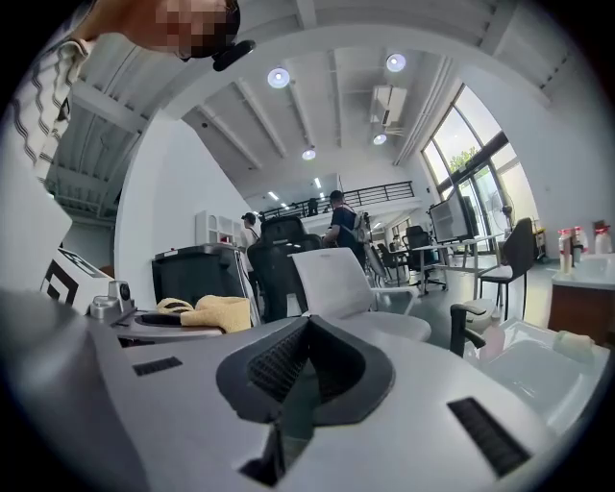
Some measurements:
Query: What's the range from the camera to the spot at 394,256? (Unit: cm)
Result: 277.6 centimeters
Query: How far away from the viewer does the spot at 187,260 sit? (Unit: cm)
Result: 75.7 centimeters
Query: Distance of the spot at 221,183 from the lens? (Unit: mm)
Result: 2742 millimeters
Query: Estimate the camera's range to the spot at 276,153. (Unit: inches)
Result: 230.0 inches
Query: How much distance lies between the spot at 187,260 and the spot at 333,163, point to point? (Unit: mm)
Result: 6613 millimeters
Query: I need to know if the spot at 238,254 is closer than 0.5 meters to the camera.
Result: nope
